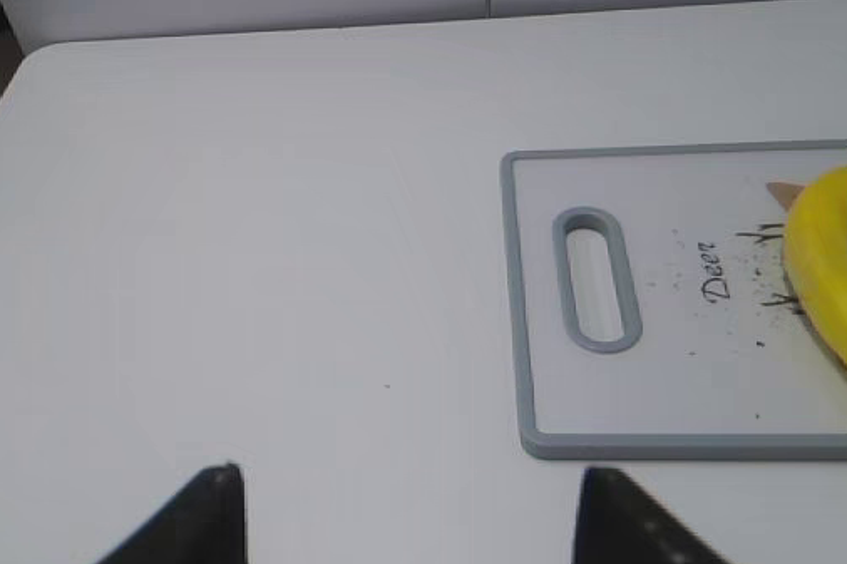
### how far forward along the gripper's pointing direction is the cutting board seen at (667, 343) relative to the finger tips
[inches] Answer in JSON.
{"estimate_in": 11.6}

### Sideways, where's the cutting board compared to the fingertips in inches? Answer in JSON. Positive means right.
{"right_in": 5.4}

